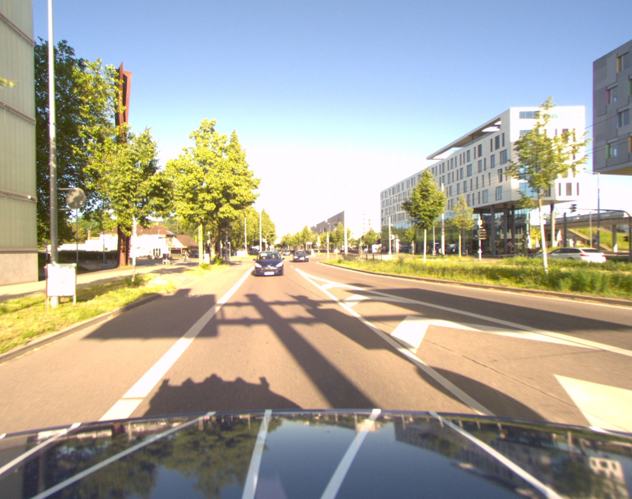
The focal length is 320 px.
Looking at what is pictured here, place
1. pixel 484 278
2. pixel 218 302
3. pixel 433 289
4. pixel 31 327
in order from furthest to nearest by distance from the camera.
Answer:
pixel 484 278, pixel 433 289, pixel 218 302, pixel 31 327

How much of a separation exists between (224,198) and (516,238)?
7206 centimetres

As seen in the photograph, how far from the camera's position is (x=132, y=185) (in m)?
12.0

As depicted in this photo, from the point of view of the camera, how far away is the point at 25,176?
40.7ft

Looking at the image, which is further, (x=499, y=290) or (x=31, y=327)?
(x=499, y=290)

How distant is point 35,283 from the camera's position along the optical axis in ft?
41.8

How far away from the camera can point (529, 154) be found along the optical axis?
13835mm

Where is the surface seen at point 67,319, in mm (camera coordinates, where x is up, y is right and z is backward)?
(-1717, -6090, -6958)

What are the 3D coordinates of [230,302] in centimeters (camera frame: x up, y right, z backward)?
(-173, -282, -1001)

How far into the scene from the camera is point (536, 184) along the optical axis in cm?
1352

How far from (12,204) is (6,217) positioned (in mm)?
647

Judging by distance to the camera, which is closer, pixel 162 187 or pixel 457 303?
pixel 457 303

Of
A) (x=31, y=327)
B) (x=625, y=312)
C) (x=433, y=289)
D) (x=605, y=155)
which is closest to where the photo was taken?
(x=31, y=327)

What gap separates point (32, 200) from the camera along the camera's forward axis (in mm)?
12671

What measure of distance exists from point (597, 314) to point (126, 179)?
49.7 ft

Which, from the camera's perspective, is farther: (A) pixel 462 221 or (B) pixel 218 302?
(A) pixel 462 221

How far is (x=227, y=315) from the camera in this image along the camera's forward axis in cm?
803

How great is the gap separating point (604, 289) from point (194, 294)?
1260 cm

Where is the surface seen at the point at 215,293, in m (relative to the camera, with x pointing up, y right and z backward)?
(-1.81, -4.25, -12.74)

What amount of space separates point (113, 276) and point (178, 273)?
4510 mm

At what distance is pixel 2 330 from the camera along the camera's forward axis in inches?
226

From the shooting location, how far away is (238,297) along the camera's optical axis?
1116 cm

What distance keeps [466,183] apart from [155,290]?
84.1 meters
